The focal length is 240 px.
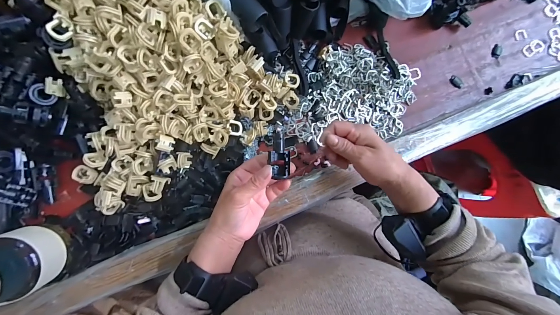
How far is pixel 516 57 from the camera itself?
0.432 metres

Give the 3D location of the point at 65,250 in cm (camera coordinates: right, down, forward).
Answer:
(-28.5, 12.4, 32.5)

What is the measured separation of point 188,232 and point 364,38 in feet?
1.364

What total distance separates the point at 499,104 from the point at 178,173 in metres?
0.527

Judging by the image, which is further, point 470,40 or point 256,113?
point 470,40

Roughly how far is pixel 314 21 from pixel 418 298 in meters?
0.367

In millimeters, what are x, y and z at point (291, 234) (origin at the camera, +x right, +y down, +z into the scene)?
(18, 122, 385)

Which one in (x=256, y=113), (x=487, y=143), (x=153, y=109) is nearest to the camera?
(x=153, y=109)

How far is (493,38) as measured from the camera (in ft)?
1.420

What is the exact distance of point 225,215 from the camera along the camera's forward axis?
0.909ft

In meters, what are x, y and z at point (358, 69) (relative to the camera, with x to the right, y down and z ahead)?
(0.125, -0.140, 0.388)

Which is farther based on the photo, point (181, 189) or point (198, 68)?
point (181, 189)

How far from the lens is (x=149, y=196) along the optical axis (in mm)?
339

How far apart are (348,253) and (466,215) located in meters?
0.161

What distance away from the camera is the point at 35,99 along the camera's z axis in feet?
1.013

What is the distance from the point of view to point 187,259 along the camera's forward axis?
0.291 m

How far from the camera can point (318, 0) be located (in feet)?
1.086

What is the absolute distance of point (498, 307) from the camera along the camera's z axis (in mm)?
232

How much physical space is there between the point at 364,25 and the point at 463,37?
0.178 m

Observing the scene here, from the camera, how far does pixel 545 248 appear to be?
109.4 cm

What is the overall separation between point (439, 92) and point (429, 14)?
13.3cm

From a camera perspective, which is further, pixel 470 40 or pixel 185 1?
pixel 470 40

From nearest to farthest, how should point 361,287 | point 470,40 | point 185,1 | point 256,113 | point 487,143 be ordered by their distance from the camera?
1. point 361,287
2. point 185,1
3. point 256,113
4. point 470,40
5. point 487,143
